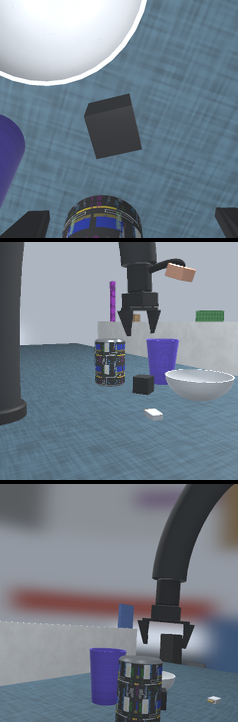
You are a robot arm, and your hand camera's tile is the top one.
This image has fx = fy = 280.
Operator: Guess how far the cube at 112,126 is from the lens.
(A) 192.1 cm
(B) 43.2 cm
(C) 91.1 cm
(D) 20.5 cm
Robot: D
Operator: Tell me the distance from the camera to point 193,103.
(A) 40.5 cm
(B) 118.8 cm
(C) 69.4 cm
(D) 23.7 cm
Robot: D
Operator: Find the distance between point 115,163 and the camera.
(A) 2.7 cm
(B) 25.4 cm
(C) 12.1 cm
(D) 5.8 cm
Robot: B
Operator: Given point 22,212 and point 120,233, return the one closer to the camera.
(A) point 120,233
(B) point 22,212
Robot: A
Operator: Is point 17,167 nearer than 14 cm to the camera or not?
(A) No
(B) Yes
Robot: A
Operator: Camera-to-point 144,23 range?
(A) 21.6 cm
(B) 10.2 cm
Robot: A
